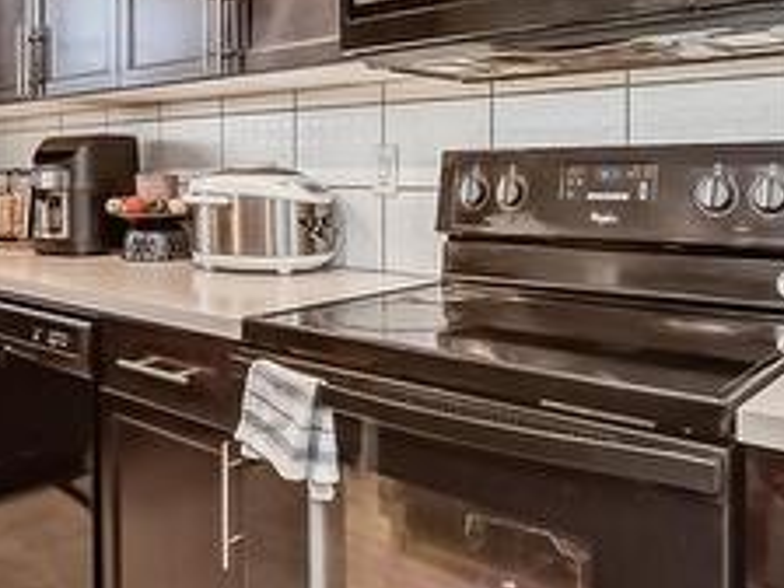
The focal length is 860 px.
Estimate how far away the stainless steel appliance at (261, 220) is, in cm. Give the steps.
Opposite edges: (188, 220), (338, 220)
Physical size ≈ 35.6 cm
Apparent size = 338 − 188 = 150 px
Distance = focal length × physical size ÷ apparent size = 860 × 35.6 ÷ 150 = 204.1 cm
